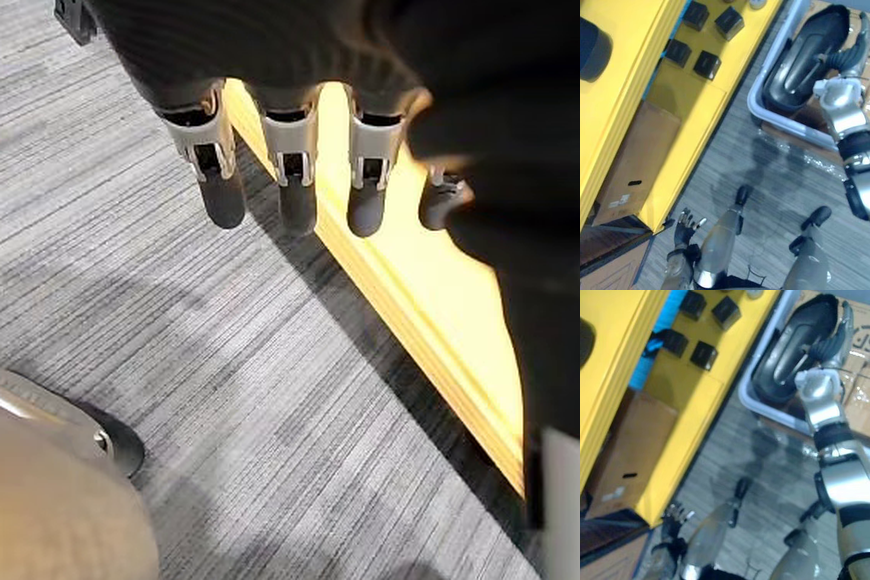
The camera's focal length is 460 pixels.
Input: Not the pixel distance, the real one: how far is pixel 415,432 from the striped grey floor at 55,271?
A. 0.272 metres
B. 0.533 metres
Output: B.
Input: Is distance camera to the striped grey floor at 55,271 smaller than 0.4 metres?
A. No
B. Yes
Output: A.
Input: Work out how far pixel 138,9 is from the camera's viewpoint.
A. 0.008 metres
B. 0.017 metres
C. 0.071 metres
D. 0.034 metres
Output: C.
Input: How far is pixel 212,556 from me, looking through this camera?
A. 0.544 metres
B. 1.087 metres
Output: A.
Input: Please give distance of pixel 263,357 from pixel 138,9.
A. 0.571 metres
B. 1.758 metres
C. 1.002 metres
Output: A.
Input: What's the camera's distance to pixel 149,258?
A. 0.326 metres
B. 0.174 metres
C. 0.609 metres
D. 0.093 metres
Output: C.
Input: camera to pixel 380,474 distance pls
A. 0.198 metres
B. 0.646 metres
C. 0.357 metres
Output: B.
